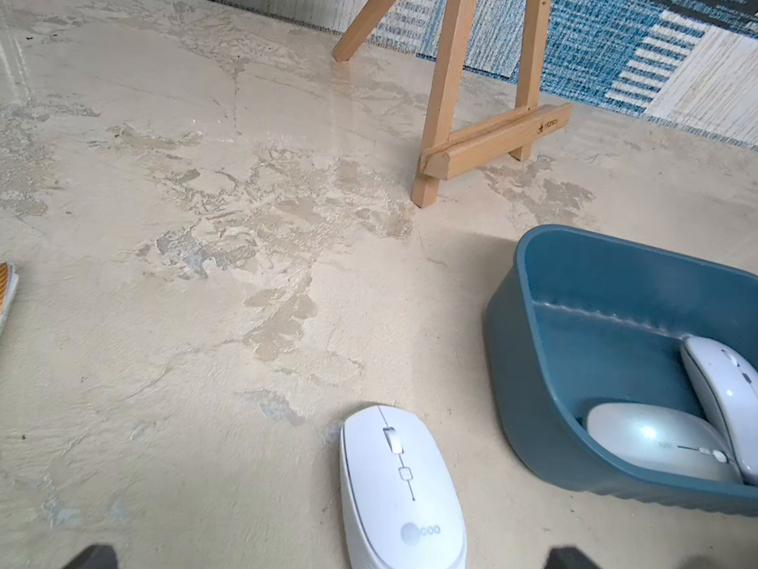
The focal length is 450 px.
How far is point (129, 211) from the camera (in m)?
0.305
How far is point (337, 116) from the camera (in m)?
0.425
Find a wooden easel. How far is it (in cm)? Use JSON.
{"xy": [456, 152], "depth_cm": 33.3}
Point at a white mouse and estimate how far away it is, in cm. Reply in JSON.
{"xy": [403, 515], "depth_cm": 20.9}
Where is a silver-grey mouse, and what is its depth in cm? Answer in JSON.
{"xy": [656, 437], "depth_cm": 27.4}
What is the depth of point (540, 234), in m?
0.295
